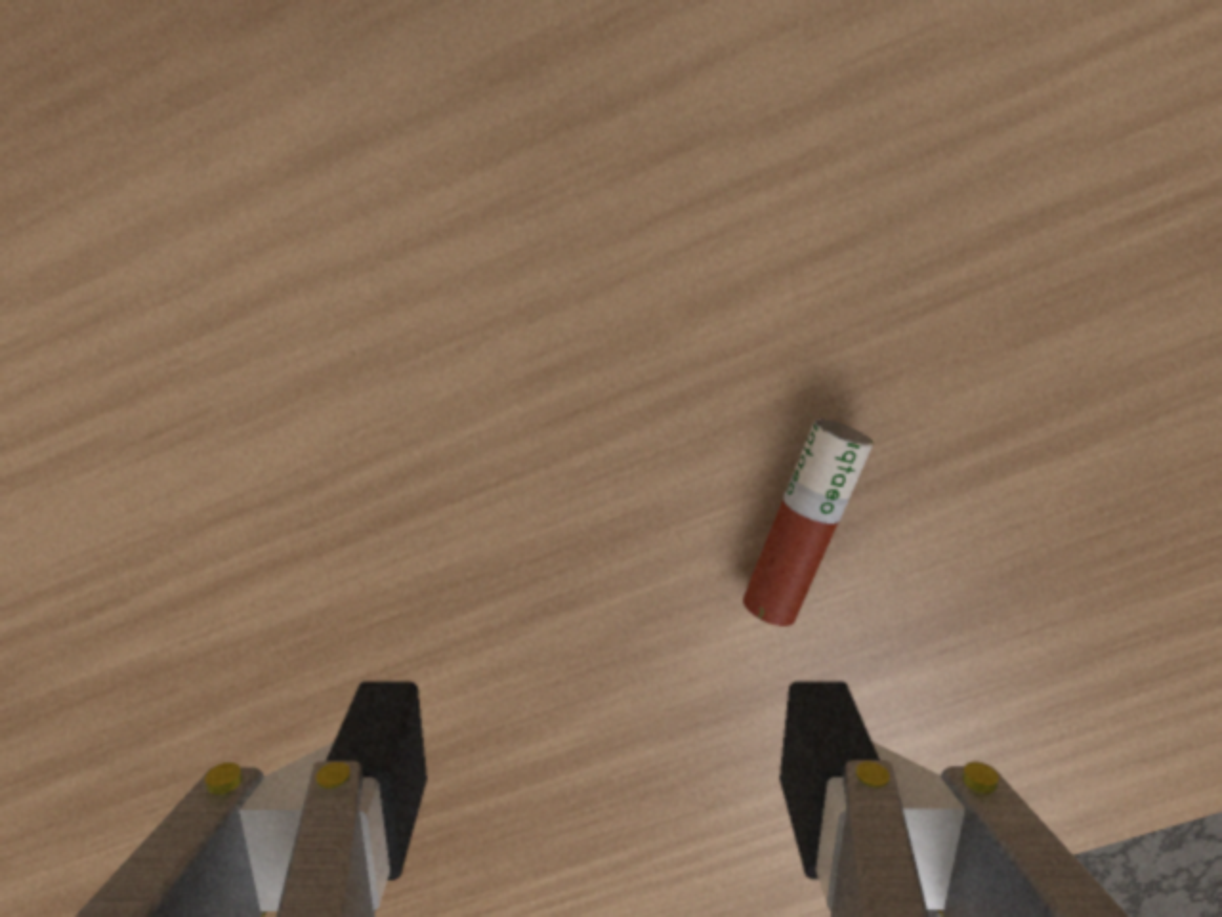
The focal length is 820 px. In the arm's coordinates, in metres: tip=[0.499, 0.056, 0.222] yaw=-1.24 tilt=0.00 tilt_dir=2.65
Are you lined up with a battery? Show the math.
Battery: at (806, 522)
Where the gripper would land: (605, 452)
Gap right in the picture: about 0.060 m
Gap up in the picture: about -0.015 m
Picture right, in the arm's axes = (cos(yaw), sin(yaw)) = (cos(-1.24), sin(-1.24)) = (0.325, -0.946)
Picture up, in the arm's axes = (-sin(yaw), cos(yaw)) = (0.946, 0.325)
Move = gap right * picture right + gap up * picture up = 0.060 * (0.325, -0.946) + (-0.015) * (0.946, 0.325) = (0.005, -0.062) m
New position = tip + move = (0.499, 0.056) + (0.005, -0.062) = (0.504, -0.006) m
Distance to move = sqrt(0.005^2 + (-0.062)^2) = 0.062 m
Lined up (within 0.02 m)? 0.062 >= 0.02, so no
